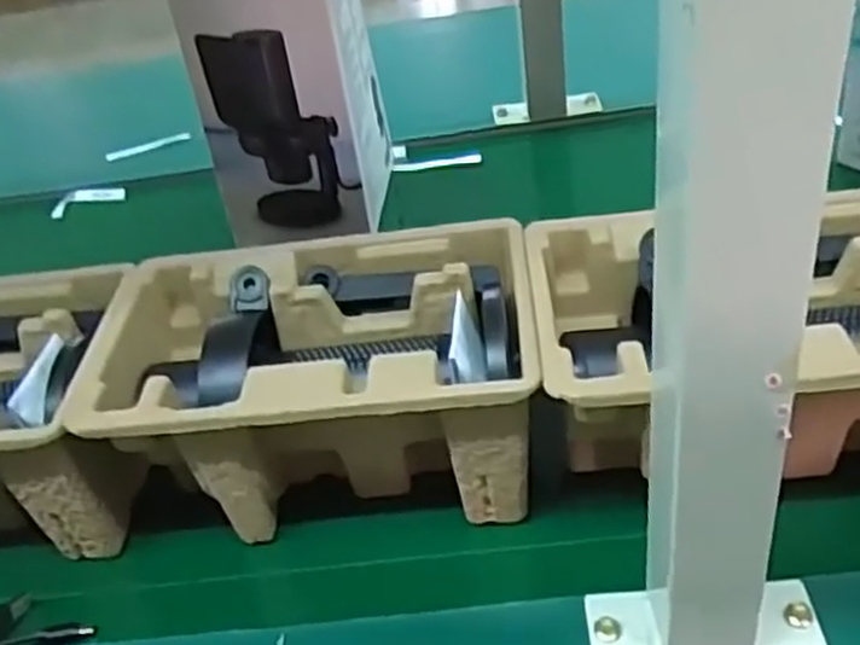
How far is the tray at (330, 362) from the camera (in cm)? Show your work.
Endpoints: (65, 407), (539, 368)
True span: about 26.1 cm
Apparent span = sqrt((539 - 65)^2 + (407 - 368)^2) = 476 px
Focal length: about 870 px
Depth = focal length * true span / apparent span = 870 * 26.1 / 476 = 47.7 cm
